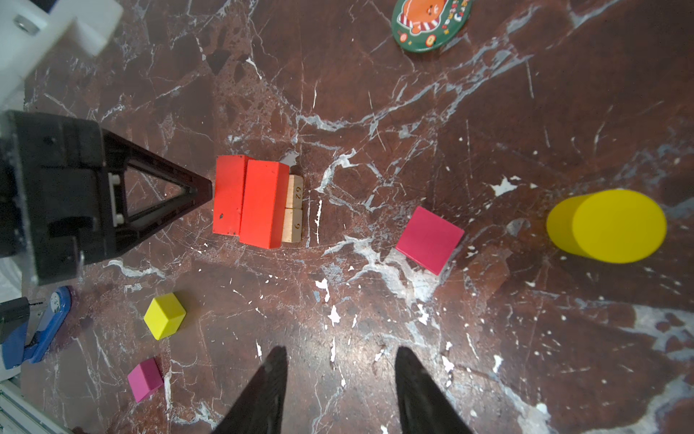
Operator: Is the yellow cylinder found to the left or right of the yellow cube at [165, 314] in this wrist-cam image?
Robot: right
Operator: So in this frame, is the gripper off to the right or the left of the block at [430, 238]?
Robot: left
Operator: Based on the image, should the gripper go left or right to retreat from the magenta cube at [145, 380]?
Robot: right
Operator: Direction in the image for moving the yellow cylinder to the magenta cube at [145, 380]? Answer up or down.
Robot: down
